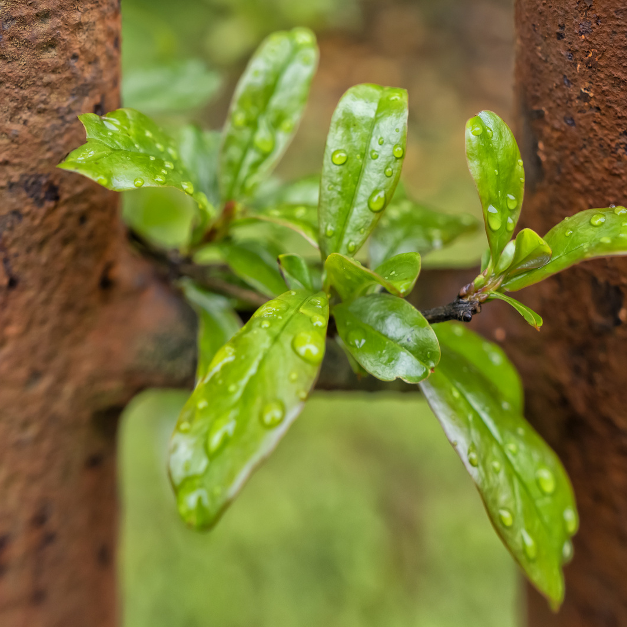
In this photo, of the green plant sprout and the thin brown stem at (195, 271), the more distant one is the thin brown stem.
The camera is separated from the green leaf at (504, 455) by 120 millimetres.
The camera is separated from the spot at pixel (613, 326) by 137 millimetres.
